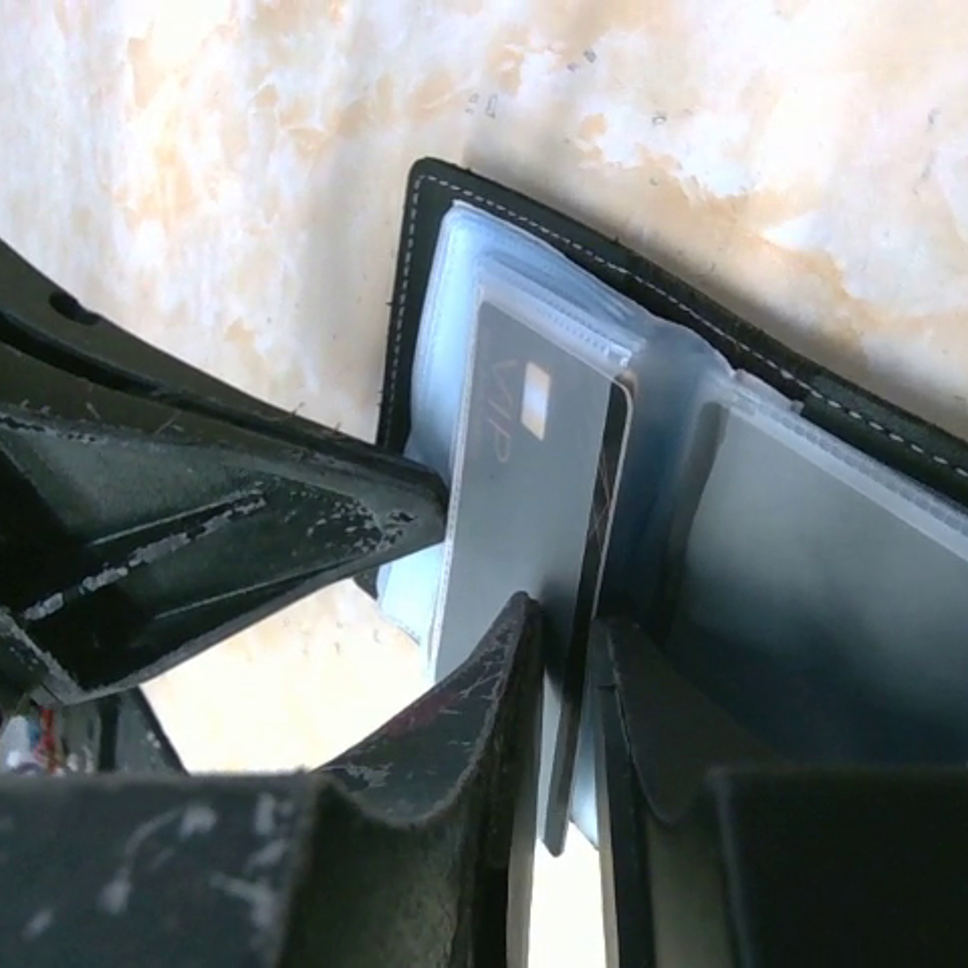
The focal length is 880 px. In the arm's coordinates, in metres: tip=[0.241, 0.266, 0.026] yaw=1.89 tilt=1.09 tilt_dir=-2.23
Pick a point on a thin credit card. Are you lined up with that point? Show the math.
Thin credit card: pixel (543, 424)
Where the gripper would land if lowered straight down: (630, 600)
Error right in the picture ≈ 0.000 m
Error up in the picture ≈ 0.032 m
Picture right, in the arm's axes = (cos(yaw), sin(yaw)) = (cos(1.89), sin(1.89)) = (-0.314, 0.949)
Picture up, in the arm's axes = (-sin(yaw), cos(yaw)) = (-0.949, -0.314)
Move = error right · picture right + error up · picture up = 0.000 · (-0.314, 0.949) + 0.032 · (-0.949, -0.314) = (-0.030, -0.010) m
Target = tip + move = (0.241, 0.266) + (-0.030, -0.010) = (0.211, 0.256) m
Distance to move = √((-0.030)² + (-0.010)²) = 0.032 m
Lined up (within 0.02 m)? 0.032 ≥ 0.02, so no
